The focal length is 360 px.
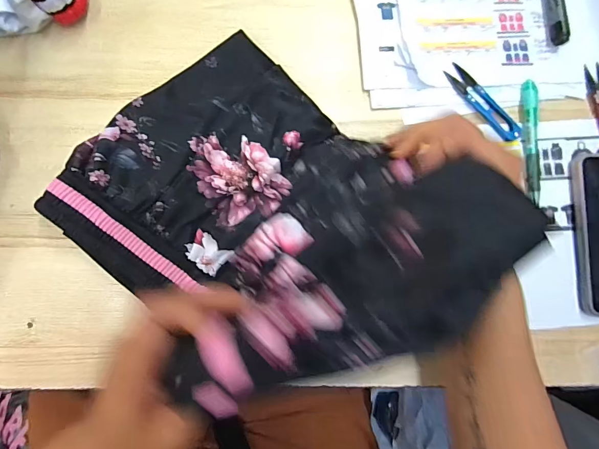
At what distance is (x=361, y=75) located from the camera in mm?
392

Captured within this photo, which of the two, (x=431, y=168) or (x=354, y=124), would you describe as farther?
(x=354, y=124)

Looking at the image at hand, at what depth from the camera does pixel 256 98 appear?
34.6cm

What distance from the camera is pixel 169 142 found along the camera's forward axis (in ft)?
1.099

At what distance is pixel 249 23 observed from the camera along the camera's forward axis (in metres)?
0.381

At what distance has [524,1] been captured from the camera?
424 millimetres

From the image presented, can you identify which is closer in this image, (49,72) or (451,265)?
(451,265)

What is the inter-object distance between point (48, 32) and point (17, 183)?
0.157 metres

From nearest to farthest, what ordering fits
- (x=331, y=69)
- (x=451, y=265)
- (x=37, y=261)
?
(x=451, y=265), (x=37, y=261), (x=331, y=69)

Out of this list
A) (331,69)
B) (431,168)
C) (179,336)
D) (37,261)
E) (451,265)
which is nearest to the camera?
(179,336)

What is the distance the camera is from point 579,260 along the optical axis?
39.9 cm

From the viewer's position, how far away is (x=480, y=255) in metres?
0.215

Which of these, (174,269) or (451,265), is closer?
(451,265)

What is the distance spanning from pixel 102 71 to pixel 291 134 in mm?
207

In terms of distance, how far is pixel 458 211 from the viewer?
0.722 feet

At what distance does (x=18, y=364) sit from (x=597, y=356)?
564mm

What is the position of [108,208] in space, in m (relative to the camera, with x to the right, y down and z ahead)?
(-0.174, -0.015, 0.315)

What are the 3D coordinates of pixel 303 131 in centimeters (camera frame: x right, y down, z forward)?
(0.2, -8.9, 34.7)

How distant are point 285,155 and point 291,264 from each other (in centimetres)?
11.4

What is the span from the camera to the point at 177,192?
0.325 m

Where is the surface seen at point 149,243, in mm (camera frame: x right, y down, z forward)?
(-139, 18, 323)

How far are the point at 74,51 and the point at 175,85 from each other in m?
0.112

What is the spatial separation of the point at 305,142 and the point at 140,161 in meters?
0.157
